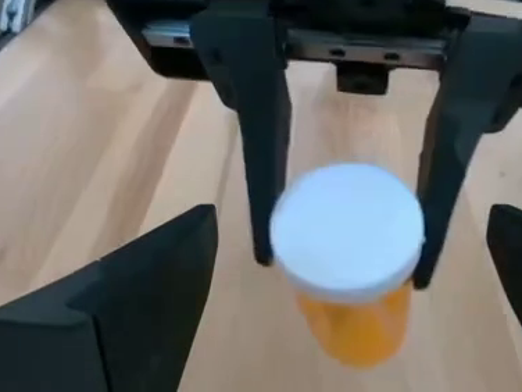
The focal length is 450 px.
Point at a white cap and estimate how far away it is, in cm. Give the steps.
Position in the image: (349, 217)
Endpoints: (271, 233), (422, 233)
Apparent size = 422 − 271 = 151 px
Actual size ≈ 4.4 cm
Depth = focal length × actual size ÷ apparent size = 450 × 4.4 ÷ 151 = 13.1 cm
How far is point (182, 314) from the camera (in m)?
0.08
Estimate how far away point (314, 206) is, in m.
0.14
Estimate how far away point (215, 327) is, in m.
0.25
